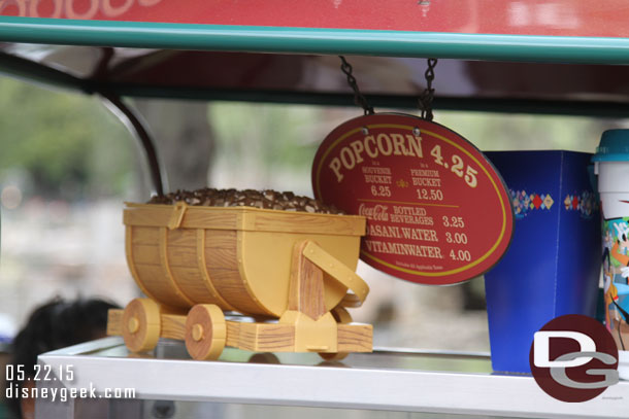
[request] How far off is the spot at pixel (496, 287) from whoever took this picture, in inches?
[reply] 49 inches
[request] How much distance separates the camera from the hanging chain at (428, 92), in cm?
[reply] 125 centimeters
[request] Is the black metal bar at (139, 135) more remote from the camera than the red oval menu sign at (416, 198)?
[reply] Yep
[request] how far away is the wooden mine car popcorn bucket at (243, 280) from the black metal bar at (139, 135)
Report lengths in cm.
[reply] 49 centimeters
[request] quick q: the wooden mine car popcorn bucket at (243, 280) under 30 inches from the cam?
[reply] Nope
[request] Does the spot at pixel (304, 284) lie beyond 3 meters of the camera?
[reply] Nope
